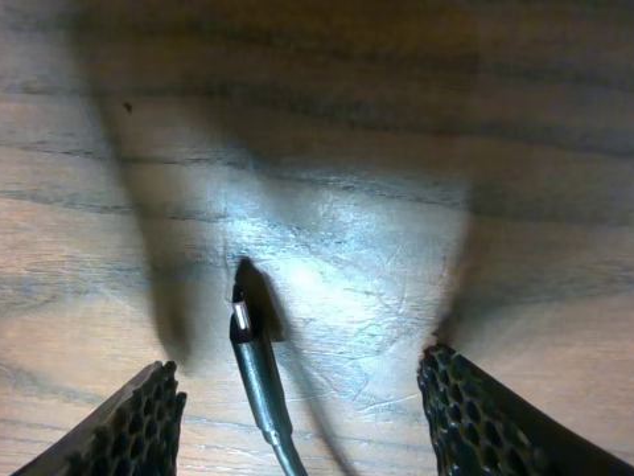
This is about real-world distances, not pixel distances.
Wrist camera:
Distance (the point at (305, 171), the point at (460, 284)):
0.037 metres
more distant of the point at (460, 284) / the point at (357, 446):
The point at (357, 446)
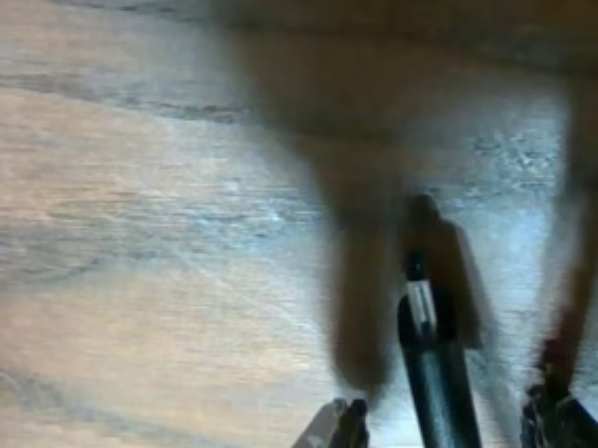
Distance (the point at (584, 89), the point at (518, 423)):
0.055 metres
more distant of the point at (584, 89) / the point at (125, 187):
The point at (125, 187)
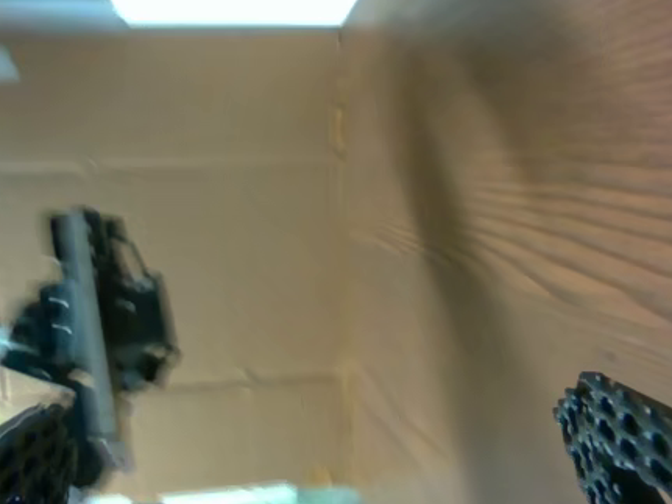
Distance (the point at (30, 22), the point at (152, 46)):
0.183 metres
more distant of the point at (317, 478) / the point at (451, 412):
The point at (317, 478)
